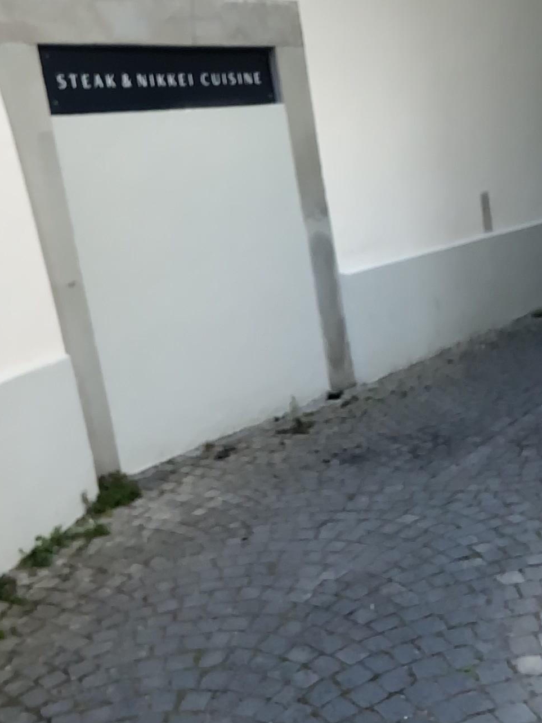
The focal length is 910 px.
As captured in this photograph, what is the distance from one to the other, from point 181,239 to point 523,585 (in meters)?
2.39

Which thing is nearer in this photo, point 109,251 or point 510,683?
point 510,683

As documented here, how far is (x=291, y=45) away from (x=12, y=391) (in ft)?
8.41

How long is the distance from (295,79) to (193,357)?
1653 mm

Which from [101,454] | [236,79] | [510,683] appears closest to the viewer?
[510,683]

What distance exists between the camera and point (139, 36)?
13.4ft

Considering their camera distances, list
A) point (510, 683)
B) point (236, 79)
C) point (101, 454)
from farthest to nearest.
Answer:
point (236, 79) > point (101, 454) > point (510, 683)

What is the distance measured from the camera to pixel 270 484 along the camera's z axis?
3730 millimetres

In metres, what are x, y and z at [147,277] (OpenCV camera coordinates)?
(-0.56, -0.38, 4.13)

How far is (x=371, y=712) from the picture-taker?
210cm

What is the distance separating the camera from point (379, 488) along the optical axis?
351 centimetres

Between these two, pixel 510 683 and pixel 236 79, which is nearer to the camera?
pixel 510 683

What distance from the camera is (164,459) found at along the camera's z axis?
418cm

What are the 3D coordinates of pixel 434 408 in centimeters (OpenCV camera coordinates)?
(81, 23, 453)

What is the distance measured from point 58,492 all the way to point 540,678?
201cm

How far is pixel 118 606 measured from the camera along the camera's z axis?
2801 mm

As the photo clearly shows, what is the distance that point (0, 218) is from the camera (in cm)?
339

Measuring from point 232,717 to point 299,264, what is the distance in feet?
10.0

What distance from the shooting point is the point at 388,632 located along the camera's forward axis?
2.42 meters

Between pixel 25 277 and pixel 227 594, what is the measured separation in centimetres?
149

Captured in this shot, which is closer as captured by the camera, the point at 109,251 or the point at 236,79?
the point at 109,251

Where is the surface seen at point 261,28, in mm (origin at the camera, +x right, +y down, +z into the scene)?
(-49, -1727, 4641)

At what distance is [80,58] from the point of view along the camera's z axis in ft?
12.7
